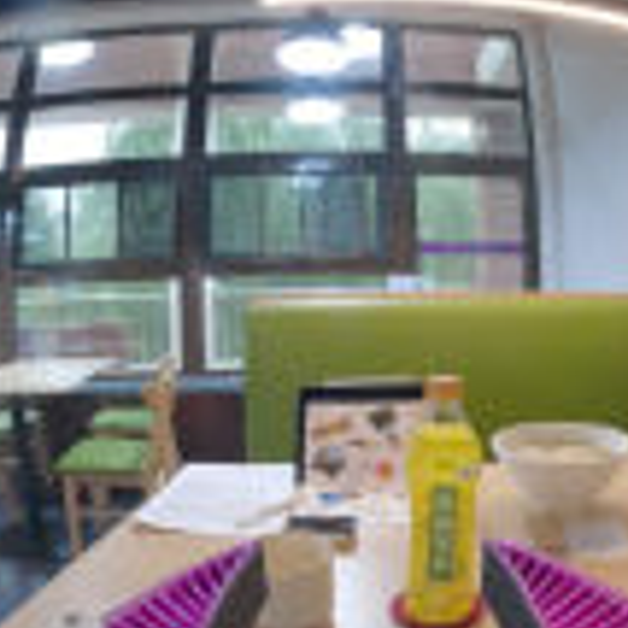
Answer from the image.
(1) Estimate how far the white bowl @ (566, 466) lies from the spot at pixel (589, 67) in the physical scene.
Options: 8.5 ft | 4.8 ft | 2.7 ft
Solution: 8.5 ft
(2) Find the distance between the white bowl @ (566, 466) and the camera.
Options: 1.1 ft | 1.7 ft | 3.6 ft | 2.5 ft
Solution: 1.7 ft
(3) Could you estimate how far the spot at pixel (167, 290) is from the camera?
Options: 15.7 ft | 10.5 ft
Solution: 10.5 ft
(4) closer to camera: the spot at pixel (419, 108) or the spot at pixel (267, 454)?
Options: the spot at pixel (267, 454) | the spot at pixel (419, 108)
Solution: the spot at pixel (267, 454)
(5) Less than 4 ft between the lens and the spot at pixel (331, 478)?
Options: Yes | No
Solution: Yes
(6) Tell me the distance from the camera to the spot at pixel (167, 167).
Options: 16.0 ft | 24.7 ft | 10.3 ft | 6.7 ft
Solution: 10.3 ft
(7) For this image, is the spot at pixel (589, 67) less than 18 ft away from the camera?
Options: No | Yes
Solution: Yes
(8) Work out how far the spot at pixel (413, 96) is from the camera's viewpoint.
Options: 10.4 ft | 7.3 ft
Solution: 10.4 ft
